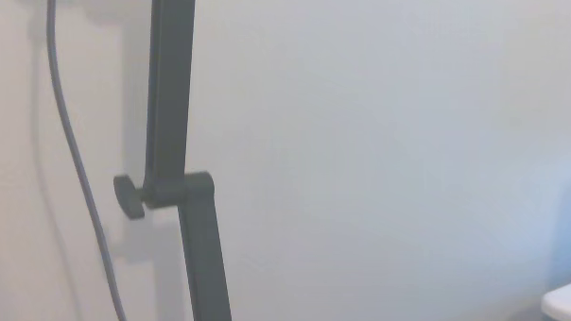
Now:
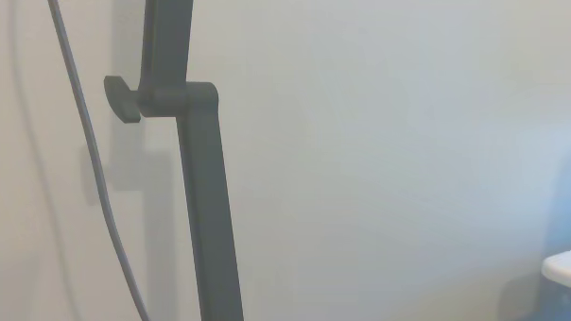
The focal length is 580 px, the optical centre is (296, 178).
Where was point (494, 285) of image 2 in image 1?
[497, 320]
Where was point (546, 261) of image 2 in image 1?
[545, 297]
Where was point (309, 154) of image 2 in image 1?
[306, 214]
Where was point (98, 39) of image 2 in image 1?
[110, 134]
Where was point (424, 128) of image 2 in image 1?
[418, 180]
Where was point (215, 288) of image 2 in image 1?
out of view
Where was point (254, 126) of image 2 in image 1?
[253, 194]
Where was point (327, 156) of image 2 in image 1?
[323, 214]
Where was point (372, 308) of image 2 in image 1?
out of view
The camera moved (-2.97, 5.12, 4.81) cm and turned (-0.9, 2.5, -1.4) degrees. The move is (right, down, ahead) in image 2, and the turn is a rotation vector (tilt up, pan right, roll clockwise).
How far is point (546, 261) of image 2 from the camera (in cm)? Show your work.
Match in image 1: (545, 297)
Lens distortion: small
Without the rotation = (545, 297) rotated by (0.9, -2.5, 1.4) degrees = (512, 291)
Disparity in x = 512 - 546 = -34 px
Pixels from centre = 512 - 296 = 216 px
Depth = (focal length * move right - pixels from centre * move ahead) / disparity = (580 * (-2.97) - 216 * 4.81) / (-34) = (-1722.6 - 1038.96) / (-34) = -2761.56 / (-34) = 81.2 cm
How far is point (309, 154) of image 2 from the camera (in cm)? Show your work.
Match in image 1: (306, 214)
Lens distortion: small
Without the rotation = (306, 214) rotated by (0.9, -2.5, 1.4) degrees = (280, 205)
Disparity in y = 205 - 154 = 51 px
Pixels from centre = 205 - 178 = 27 px
Depth = (focal length * move down - pixels from centre * move ahead) / disparity = (580 * 5.12 - 27 * 4.81) / 51 = (2969.6 - 129.87) / 51 = 2839.73 / 51 = 55.7 cm
